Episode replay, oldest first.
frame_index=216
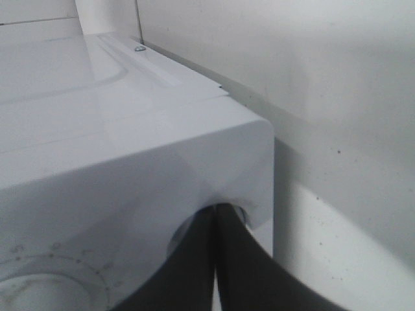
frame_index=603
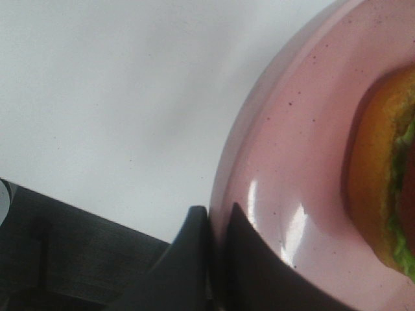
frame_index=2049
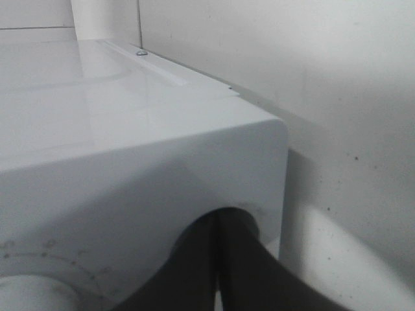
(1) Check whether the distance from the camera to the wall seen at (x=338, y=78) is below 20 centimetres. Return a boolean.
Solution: True
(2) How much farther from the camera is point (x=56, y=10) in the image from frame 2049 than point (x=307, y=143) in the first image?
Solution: 58.4 centimetres.
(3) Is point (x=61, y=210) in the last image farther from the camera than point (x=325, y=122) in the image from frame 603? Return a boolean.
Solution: False
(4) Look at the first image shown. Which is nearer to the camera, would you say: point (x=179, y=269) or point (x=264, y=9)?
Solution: Point (x=179, y=269).
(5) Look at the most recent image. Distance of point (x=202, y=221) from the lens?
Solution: 10.1 centimetres.
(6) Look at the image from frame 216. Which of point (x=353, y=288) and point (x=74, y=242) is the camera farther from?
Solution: Point (x=353, y=288).
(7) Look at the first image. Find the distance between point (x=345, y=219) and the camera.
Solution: 11.5 centimetres.
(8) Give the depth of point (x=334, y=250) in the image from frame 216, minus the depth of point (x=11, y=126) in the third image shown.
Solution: 2.5 centimetres.
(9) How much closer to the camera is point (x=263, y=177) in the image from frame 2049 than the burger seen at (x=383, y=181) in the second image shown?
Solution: 2.7 centimetres.
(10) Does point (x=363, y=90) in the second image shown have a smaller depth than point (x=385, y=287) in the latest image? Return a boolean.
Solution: False
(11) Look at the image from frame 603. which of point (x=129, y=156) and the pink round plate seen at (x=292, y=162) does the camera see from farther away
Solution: Point (x=129, y=156).
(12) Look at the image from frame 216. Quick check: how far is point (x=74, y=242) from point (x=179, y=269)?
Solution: 3.9 centimetres.
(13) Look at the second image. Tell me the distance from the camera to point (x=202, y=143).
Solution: 28.3 centimetres.
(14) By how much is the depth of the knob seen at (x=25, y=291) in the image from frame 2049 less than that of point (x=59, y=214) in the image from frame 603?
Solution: 91.3 centimetres.
